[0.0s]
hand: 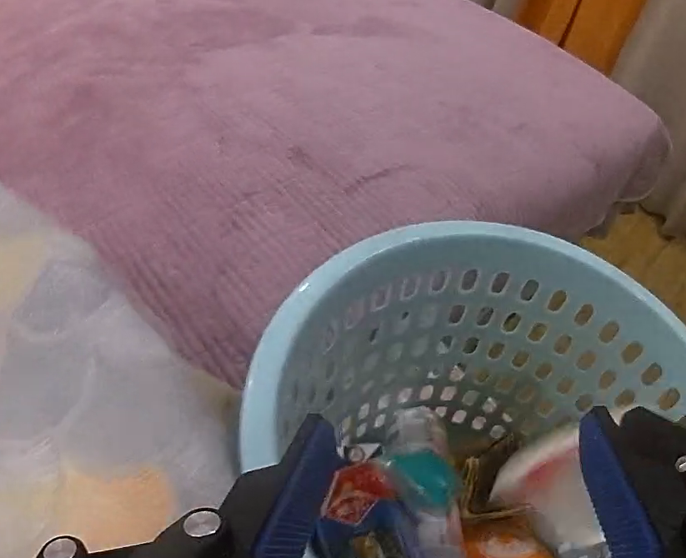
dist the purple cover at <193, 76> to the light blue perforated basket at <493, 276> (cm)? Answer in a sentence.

A string stretched from the purple cover at <193, 76> to the light blue perforated basket at <493, 276> would measure 58.2 centimeters.

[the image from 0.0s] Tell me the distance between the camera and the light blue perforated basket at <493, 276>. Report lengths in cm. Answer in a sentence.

The light blue perforated basket at <493, 276> lies at roughly 30.7 centimeters from the camera.

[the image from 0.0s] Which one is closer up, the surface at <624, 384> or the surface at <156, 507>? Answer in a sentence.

Comparing the surface at <624, 384> with the surface at <156, 507>, the nearer to the camera is the surface at <156, 507>.

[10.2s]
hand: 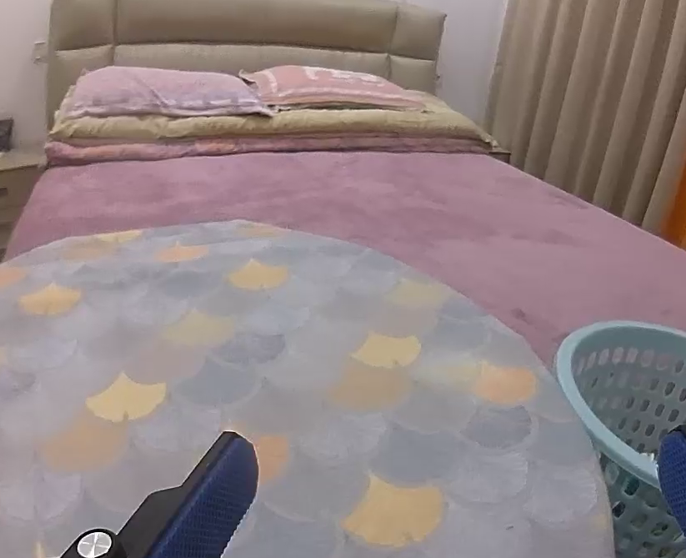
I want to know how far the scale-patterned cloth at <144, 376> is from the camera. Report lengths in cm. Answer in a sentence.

Seen from the camera, the scale-patterned cloth at <144, 376> lies at a depth of 34.0 centimeters.

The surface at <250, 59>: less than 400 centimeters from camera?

Yes

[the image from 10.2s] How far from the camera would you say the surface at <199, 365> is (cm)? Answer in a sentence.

From the lens, the surface at <199, 365> is about 35.6 centimeters away.

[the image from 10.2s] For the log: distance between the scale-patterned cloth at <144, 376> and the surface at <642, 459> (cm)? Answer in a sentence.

From the scale-patterned cloth at <144, 376> to the surface at <642, 459> it is 35.5 centimeters.

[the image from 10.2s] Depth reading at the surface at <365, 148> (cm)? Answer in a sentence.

Looking through the camera, the surface at <365, 148> is about 183.9 centimeters away.

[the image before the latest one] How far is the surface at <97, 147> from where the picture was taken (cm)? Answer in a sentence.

Along the camera's viewing axis, the surface at <97, 147> is 56.1 centimeters out.

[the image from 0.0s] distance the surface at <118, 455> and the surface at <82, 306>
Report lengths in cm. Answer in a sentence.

The Euclidean distance from the surface at <118, 455> to the surface at <82, 306> measures 6.7 centimeters.

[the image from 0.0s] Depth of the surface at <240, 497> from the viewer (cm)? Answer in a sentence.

From where the picture was taken, the surface at <240, 497> is about 8.8 centimeters away.

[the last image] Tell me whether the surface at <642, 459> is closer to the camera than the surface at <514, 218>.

Yes

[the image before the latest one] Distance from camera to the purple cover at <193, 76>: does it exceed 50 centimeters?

Yes

